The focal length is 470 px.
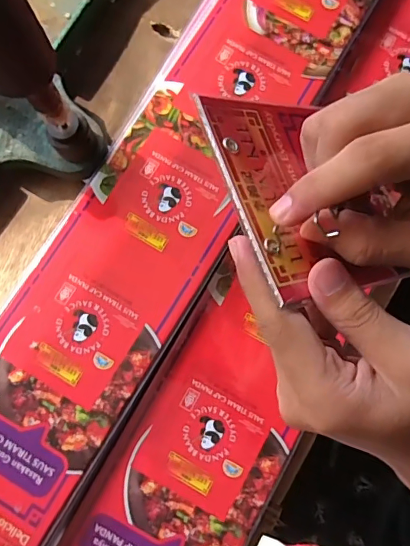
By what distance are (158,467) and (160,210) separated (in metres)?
0.181

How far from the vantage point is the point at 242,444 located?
32.4 centimetres

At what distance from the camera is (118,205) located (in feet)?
1.123

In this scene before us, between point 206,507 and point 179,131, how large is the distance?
0.270 m

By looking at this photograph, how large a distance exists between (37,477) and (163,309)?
0.135 meters

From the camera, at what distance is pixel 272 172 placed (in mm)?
230

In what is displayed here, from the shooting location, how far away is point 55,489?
0.301 meters

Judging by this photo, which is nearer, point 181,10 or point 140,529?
point 140,529

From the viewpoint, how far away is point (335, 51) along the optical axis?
36.9cm

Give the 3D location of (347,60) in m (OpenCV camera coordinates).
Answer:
(0.118, -0.175, 0.385)

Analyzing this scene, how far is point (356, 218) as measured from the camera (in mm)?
204

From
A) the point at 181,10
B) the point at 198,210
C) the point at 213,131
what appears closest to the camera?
the point at 213,131

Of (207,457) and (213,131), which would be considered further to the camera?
(207,457)

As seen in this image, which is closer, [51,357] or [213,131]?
[213,131]

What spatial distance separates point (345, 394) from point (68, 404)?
19.8 cm

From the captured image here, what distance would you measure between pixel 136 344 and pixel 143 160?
0.137m

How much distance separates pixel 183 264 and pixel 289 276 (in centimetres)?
14.2

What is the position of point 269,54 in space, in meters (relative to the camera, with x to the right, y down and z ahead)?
(0.051, -0.172, 0.369)

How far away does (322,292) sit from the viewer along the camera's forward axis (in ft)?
0.664

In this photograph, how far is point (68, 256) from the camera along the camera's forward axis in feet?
1.097

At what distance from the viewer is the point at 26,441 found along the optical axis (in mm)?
308

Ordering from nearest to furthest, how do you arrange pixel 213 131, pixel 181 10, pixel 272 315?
1. pixel 272 315
2. pixel 213 131
3. pixel 181 10

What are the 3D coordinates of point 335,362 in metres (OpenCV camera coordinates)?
(0.055, 0.038, 0.196)
